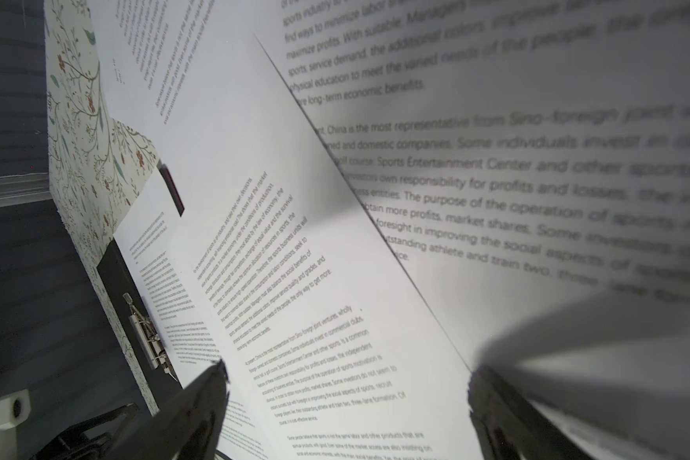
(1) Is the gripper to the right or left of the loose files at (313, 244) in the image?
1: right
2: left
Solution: 1: right
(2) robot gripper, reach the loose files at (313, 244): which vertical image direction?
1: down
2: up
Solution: 2: up
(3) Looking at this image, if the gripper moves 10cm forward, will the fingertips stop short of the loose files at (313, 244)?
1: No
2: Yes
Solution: 1: No
